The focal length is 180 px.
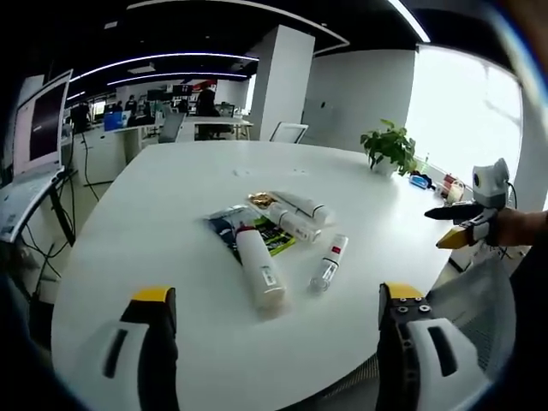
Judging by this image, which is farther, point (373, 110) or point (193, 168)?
point (373, 110)

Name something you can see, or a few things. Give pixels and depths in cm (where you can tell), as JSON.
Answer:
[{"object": "table", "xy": [171, 197], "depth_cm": 40.3}, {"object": "small clear bottle", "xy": [328, 262]}, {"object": "flat packet", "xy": [276, 239], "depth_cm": 33.5}, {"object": "white tube", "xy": [259, 272], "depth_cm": 21.8}, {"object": "gold sachet", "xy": [260, 199], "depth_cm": 45.8}, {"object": "plant", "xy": [392, 147], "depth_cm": 83.1}]

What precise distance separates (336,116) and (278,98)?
3.701 ft

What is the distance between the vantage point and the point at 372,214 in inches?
19.37

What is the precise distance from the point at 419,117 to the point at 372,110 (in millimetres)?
793

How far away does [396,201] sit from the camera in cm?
62.2

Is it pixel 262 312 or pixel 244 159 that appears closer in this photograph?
pixel 262 312

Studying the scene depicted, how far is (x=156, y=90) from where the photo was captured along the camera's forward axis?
3633 mm

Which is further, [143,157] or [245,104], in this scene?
[245,104]

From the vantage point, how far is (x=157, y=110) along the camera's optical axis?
13.028 ft

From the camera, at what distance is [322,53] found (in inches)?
111.12

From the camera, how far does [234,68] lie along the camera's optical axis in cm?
493.7

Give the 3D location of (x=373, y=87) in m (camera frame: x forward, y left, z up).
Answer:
(2.141, -1.530, 1.867)

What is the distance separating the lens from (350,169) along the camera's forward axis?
35.35 inches

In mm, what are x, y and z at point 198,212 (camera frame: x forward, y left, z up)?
(370, 174, -18)

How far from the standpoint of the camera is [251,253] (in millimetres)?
247

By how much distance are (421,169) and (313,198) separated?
156.1cm

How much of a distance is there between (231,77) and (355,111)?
487.6cm
